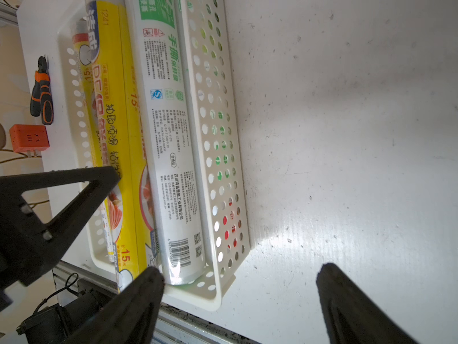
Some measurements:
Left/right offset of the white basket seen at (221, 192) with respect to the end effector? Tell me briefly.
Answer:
Should be 13 mm to the left.
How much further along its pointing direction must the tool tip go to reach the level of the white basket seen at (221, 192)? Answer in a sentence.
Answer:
That'd be 104 mm.
